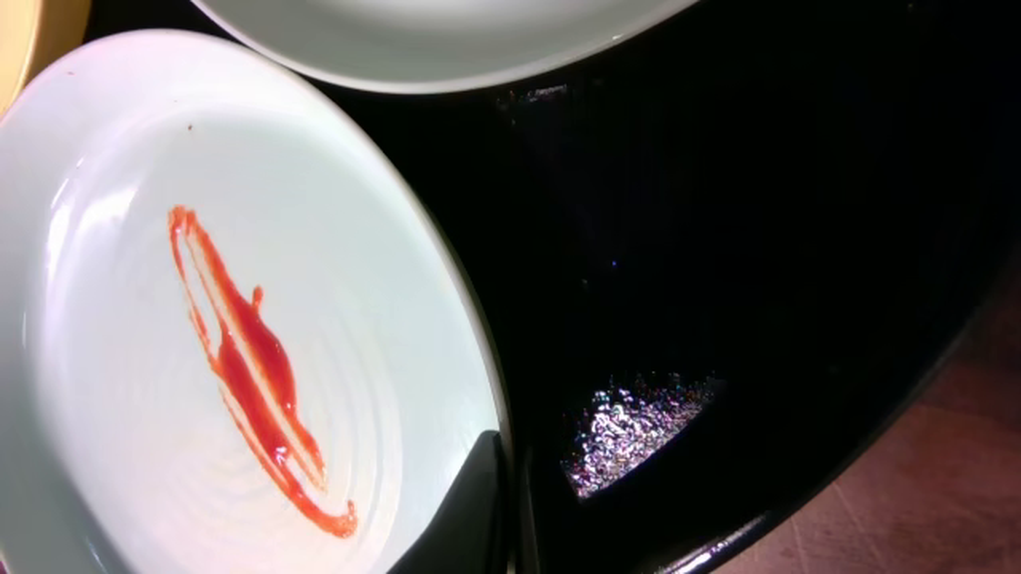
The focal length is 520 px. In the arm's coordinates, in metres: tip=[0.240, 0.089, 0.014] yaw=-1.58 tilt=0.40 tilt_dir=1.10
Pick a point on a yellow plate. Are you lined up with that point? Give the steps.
Yellow plate: pixel (58, 26)
Going straight down, the gripper lands at: (541, 418)
Error right in the image ~ -0.134 m
Error up in the image ~ 0.089 m
Image right, in the arm's axes = (cos(yaw), sin(yaw)) = (cos(-1.58), sin(-1.58)) = (-0.009, -1.000)
Image up, in the arm's axes = (-sin(yaw), cos(yaw)) = (1.000, -0.009)
Move = error right * image right + error up * image up = -0.134 * (-0.009, -1.000) + 0.089 * (1.000, -0.009) = (0.090, 0.133) m
New position = tip + move = (0.240, 0.089) + (0.090, 0.133) = (0.330, 0.222) m
Length of the move = sqrt(0.090**2 + 0.133**2) = 0.161 m
Lined up (within 0.02 m)? 0.161 >= 0.02, so no
